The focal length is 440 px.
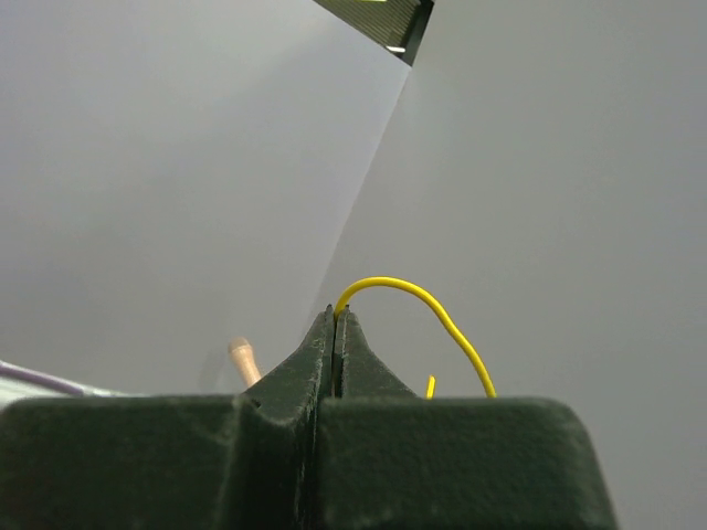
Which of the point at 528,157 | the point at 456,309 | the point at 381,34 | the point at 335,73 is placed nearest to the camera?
the point at 528,157

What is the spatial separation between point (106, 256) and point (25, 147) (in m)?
0.20

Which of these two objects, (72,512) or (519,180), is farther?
(519,180)

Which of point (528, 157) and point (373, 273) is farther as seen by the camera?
point (373, 273)

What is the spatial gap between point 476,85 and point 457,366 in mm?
490

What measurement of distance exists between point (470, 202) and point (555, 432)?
718mm

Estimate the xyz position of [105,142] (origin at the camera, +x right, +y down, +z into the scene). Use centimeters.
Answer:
(-39.1, -19.4, 66.8)

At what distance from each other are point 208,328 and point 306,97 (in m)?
0.51

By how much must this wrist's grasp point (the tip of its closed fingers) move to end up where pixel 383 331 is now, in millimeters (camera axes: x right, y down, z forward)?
(60, 108, 714)

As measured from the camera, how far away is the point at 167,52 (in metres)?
0.67

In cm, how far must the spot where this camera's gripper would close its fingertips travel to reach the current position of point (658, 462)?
47.7

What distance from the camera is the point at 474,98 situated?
29.96 inches

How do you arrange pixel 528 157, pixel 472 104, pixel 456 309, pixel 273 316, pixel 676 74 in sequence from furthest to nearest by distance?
pixel 273 316 > pixel 472 104 > pixel 456 309 > pixel 528 157 > pixel 676 74

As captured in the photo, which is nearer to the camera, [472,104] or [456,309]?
[456,309]

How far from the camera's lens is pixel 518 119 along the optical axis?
674mm

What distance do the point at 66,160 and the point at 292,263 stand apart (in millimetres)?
461

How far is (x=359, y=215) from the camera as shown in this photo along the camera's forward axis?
97.6cm

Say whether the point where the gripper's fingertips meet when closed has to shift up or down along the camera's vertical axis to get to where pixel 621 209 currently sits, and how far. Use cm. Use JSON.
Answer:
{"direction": "up", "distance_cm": 9.1}

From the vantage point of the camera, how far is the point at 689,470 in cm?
42.3

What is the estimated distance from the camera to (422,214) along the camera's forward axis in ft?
2.65

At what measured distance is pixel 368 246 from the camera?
92.4 cm

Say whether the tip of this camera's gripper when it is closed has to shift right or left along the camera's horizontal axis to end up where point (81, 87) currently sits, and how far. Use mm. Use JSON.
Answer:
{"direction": "left", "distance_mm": 397}

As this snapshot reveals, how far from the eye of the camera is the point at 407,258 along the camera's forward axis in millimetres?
816

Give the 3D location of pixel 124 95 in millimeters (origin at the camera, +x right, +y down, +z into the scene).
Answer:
(-357, -264, 660)

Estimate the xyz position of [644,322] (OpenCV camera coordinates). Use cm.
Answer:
(32.5, 6.3, 48.4)

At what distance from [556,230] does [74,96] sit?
0.71 meters

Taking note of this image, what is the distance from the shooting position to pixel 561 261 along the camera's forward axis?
57.0cm
